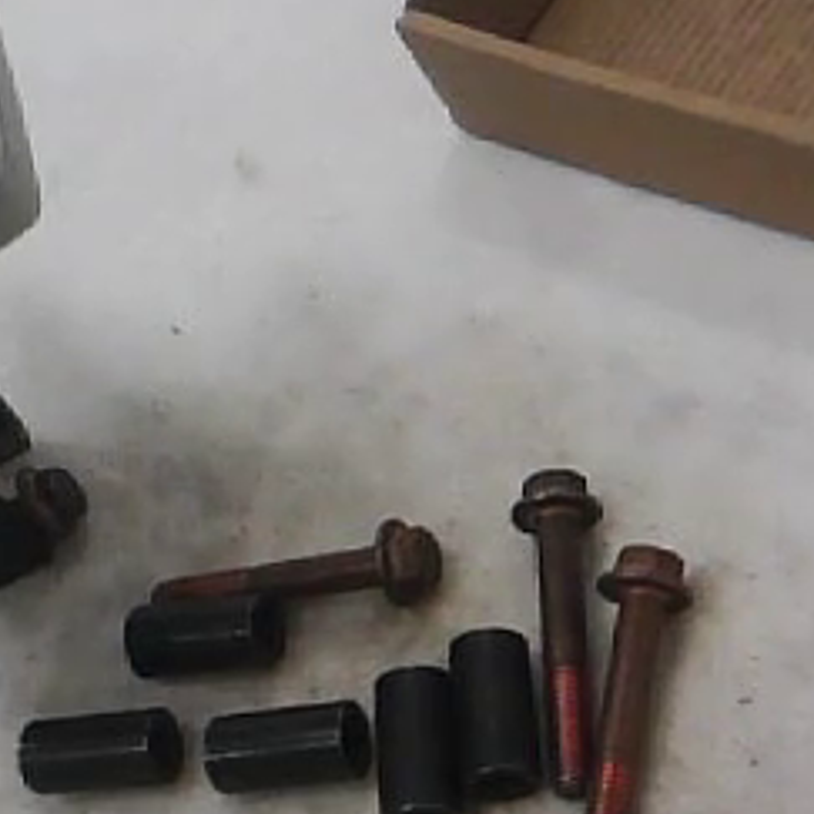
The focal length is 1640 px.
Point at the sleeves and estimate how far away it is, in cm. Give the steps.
Position in the image: (105, 755)
Opposite edges: (18, 761), (184, 745)
Size in pixels = sqrt((184 - 18)**2 + (761 - 745)**2) = 167 px
Physical size ~ 3.8 cm
Distance = focal length * physical size / size in pixels = 1640 * 3.8 / 167 = 37.3 cm
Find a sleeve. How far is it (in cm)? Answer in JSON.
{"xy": [206, 631], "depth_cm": 37.6}
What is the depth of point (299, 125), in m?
0.46
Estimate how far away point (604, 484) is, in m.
0.37
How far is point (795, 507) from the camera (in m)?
0.36
